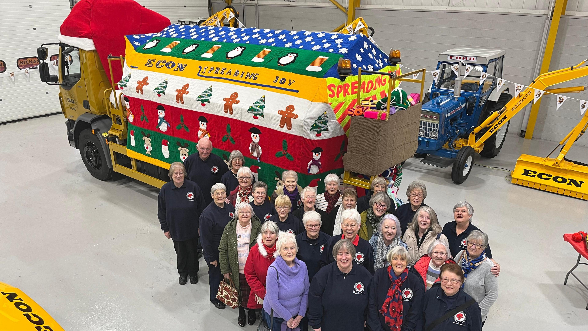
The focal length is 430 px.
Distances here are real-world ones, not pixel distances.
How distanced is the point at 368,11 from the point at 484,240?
10462 mm

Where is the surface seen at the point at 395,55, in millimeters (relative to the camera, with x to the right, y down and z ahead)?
(1434, -1562, 6039)

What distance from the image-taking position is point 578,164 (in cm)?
774

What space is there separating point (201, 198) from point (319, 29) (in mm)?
10282

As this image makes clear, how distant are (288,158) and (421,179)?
3951mm

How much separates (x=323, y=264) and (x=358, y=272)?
54 cm

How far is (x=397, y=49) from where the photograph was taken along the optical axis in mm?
12359

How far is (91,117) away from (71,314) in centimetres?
402

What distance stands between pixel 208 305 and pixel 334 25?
10.7m

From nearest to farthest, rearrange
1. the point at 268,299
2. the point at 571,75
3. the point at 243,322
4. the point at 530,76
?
the point at 268,299 < the point at 243,322 < the point at 571,75 < the point at 530,76

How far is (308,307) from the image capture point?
3.42 m

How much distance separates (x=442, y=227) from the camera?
17.1 feet

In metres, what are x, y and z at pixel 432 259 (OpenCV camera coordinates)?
(1.11, 0.75, 3.41)

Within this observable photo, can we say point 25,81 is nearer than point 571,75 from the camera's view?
No

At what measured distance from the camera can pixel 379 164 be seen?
4.89 meters

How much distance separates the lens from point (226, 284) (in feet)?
14.1

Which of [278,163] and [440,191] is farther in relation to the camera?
[440,191]

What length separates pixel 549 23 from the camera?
32.1 feet

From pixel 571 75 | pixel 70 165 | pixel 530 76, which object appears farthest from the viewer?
pixel 530 76

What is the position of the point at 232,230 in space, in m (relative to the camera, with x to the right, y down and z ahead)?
(-0.58, 0.61, 3.97)

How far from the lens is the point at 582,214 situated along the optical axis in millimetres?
6891

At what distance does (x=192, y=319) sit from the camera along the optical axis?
450 cm
